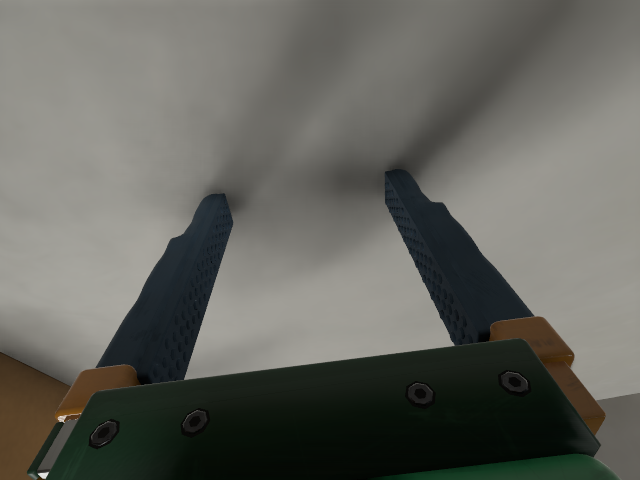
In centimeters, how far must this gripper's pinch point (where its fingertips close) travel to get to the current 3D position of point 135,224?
8.9

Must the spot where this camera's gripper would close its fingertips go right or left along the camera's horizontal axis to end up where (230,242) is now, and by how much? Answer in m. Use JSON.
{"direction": "left", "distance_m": 0.044}

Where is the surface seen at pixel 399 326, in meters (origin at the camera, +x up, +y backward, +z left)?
(-0.077, -0.306, -0.071)

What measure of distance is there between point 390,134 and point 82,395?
5.26 inches

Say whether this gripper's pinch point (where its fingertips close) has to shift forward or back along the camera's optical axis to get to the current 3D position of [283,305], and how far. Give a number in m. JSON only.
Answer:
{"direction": "forward", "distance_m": 0.089}

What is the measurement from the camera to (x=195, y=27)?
0.11 metres

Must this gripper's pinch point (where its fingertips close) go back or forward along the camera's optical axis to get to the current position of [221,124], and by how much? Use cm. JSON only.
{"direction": "back", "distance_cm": 3.2}

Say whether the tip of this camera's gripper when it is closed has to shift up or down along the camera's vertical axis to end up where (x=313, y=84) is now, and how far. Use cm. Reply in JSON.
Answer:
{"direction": "up", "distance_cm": 3.6}

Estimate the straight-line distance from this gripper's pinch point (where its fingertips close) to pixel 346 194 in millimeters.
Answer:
20

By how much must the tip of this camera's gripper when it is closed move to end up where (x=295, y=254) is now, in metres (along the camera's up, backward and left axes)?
(-0.029, -0.040, 0.008)

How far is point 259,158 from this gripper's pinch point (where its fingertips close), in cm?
3.0

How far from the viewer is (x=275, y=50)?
0.12 meters

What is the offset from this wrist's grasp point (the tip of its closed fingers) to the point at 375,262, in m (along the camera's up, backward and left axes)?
(-0.035, -0.055, -0.042)

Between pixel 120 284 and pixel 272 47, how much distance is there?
174 mm

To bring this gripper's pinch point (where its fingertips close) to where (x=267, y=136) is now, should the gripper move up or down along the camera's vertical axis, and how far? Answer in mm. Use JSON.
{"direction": "up", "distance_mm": 22}

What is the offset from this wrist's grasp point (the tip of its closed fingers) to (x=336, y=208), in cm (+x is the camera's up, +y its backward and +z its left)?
(-0.4, -1.2, -1.5)

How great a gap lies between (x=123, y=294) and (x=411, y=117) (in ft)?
0.67

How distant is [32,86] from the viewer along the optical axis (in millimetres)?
117

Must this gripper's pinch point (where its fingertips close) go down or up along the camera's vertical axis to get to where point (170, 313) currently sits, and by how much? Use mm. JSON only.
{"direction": "down", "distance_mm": 41}

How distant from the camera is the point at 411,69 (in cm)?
12.5
